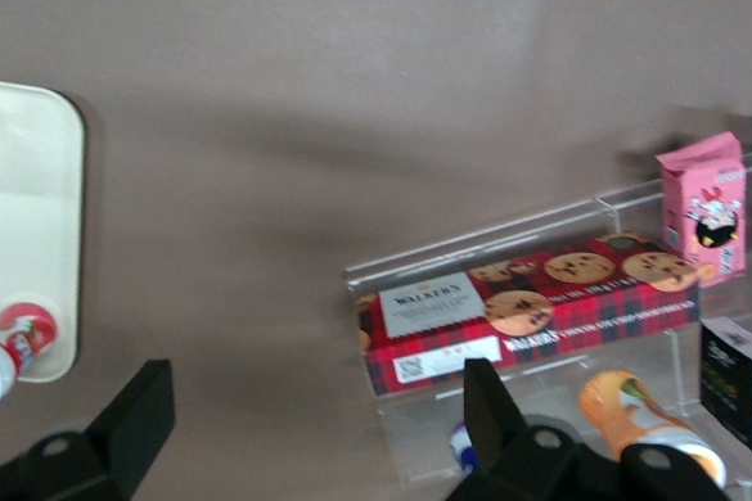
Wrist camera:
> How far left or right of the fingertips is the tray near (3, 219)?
0.294 meters to the left, roughly.
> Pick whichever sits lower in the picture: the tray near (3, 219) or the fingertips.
In the picture, the fingertips appear lower than the tray near (3, 219).
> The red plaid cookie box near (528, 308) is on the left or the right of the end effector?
Easy: right.
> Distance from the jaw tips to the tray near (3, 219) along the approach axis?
0.268 meters from the fingertips.
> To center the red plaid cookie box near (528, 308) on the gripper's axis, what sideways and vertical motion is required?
It's 0.129 meters to the right and 0.050 meters down in the gripper's frame.
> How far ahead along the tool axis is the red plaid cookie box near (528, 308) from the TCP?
0.182 meters forward.
